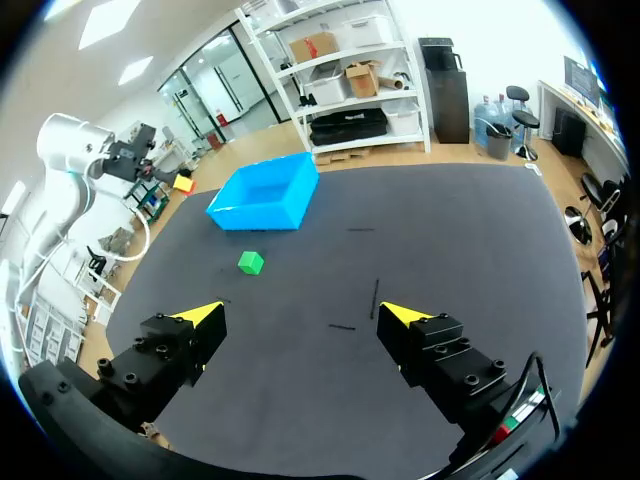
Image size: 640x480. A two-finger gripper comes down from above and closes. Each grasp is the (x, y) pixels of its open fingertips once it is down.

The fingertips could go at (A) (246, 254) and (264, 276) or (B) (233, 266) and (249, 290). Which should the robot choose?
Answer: A

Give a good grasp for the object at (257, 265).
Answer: [[245, 281], [263, 251]]

